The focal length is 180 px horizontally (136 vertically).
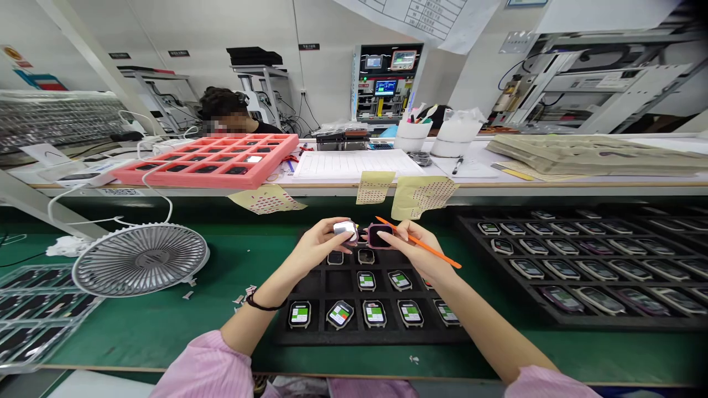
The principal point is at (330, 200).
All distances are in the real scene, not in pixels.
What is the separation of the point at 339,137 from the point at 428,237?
0.44m

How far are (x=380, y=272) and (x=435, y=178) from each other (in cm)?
29.4

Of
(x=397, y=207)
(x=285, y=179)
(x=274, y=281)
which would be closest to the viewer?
(x=274, y=281)

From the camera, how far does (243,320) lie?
23.7cm

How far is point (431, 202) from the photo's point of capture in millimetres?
420

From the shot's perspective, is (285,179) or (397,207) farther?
(397,207)

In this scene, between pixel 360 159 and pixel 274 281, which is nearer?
pixel 274 281

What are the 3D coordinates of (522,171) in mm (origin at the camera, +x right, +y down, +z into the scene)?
(446, -89, 410)

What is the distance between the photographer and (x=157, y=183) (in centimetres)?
36.3

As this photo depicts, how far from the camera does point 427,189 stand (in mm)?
380

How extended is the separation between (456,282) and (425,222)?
36.7 centimetres

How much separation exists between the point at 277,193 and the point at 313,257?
0.741 feet

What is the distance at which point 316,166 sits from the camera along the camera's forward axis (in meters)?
0.44

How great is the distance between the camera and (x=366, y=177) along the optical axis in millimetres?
350

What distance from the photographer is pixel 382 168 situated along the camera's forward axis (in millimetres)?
424

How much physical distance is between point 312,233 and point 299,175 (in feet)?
0.66

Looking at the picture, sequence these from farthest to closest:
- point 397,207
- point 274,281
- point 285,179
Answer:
1. point 397,207
2. point 285,179
3. point 274,281

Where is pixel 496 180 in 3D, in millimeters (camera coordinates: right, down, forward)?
(358, -58, 381)

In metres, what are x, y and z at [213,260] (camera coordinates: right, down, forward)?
(-0.318, 0.214, 0.473)

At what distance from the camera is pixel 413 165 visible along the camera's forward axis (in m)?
0.43

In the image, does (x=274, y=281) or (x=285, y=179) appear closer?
(x=274, y=281)

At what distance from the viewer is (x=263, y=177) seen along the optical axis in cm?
38.9

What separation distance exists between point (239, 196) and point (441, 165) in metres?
0.51
